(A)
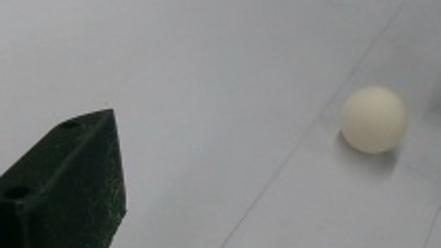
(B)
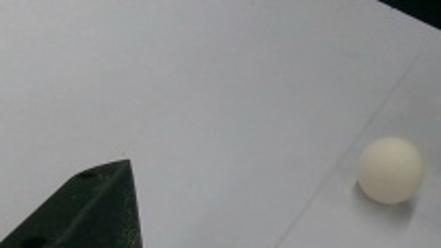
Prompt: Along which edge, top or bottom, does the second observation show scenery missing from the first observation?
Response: top

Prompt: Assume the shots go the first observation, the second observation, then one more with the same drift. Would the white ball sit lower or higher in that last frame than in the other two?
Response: lower

